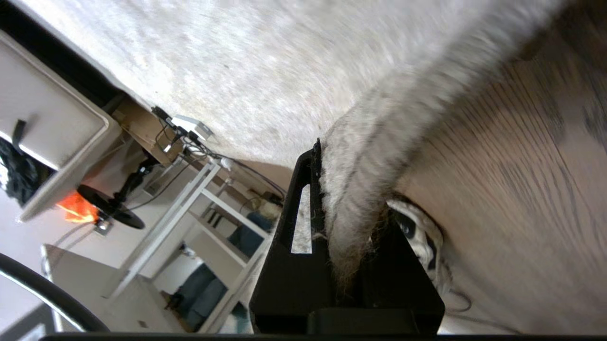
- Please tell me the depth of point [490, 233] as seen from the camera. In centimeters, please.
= 37.7
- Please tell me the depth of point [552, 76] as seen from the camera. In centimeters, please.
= 17.0
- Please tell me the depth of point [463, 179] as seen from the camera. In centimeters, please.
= 31.1
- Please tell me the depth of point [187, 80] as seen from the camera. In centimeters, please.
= 59.3
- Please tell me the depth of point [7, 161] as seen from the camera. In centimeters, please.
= 121.2
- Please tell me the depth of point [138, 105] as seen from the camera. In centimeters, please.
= 139.4
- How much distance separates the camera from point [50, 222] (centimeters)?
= 171.2
